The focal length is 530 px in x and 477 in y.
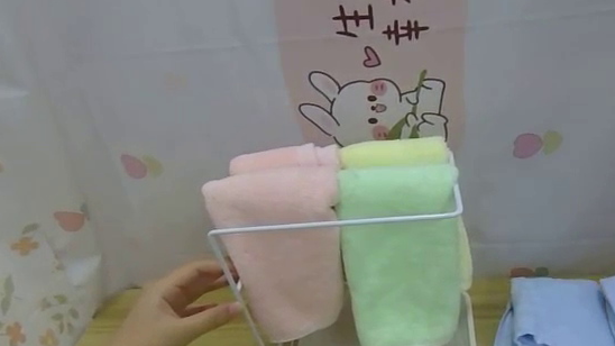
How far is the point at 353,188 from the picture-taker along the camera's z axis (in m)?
0.413

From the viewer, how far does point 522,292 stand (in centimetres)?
55.0

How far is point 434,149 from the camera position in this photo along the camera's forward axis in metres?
0.445

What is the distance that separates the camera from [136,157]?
2.038 feet

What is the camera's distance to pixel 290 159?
0.471m

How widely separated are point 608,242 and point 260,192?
0.445 m

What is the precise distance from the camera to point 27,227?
2.028 feet

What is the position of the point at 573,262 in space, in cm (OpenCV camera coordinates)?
(33.7, 12.3, 62.8)

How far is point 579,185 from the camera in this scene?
0.560m

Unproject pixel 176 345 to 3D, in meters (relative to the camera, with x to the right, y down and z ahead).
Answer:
(-0.107, 0.155, 0.422)

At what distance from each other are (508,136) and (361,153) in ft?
0.579

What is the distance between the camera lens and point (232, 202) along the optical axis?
0.434 m

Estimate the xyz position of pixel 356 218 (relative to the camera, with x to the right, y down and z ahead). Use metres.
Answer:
(0.038, 0.039, 0.413)

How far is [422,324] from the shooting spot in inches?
17.74

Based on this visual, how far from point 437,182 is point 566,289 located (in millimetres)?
277
